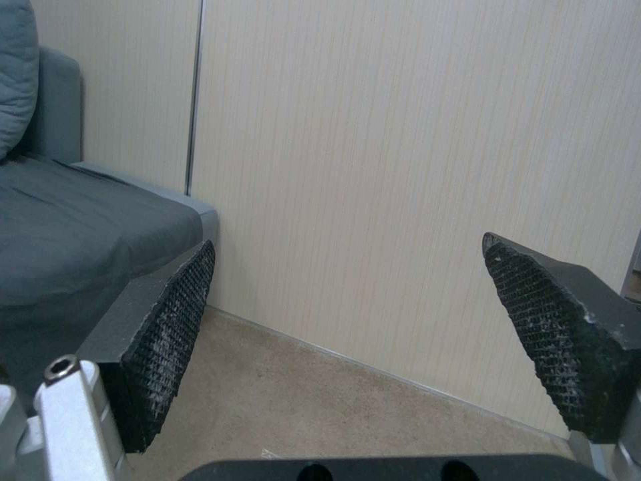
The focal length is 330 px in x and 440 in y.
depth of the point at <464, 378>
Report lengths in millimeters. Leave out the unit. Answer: 958
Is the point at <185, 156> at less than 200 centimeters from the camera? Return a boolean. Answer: True
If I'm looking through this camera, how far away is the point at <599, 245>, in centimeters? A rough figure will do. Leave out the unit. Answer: 80
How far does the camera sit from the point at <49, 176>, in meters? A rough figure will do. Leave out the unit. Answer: 0.90
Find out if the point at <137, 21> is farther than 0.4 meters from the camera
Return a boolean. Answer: True
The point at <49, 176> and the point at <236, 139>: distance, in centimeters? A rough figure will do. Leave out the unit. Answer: 51
